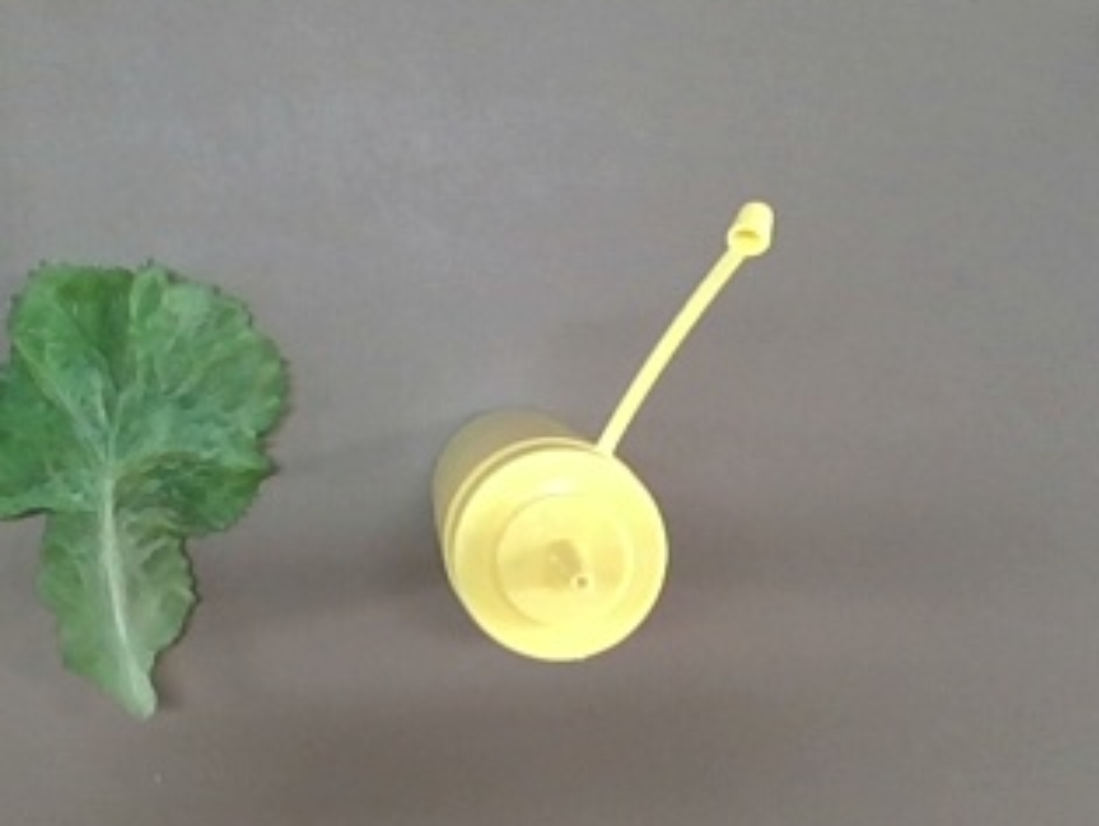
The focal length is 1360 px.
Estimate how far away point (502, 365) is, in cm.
54.3
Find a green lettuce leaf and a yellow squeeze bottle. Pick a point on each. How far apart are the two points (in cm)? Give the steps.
Green lettuce leaf: pixel (131, 407), depth: about 52.8 cm
Yellow squeeze bottle: pixel (551, 530), depth: about 37.7 cm
Difference across the image: about 15.2 cm
Depth difference = 52.8 - 37.7 = 15.1 cm
Distance = sqrt(difference across the image^2 + depth difference^2) = sqrt(15.2^2 + 15.1^2) = 21.4 cm
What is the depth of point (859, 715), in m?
0.558
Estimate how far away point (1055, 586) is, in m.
0.553
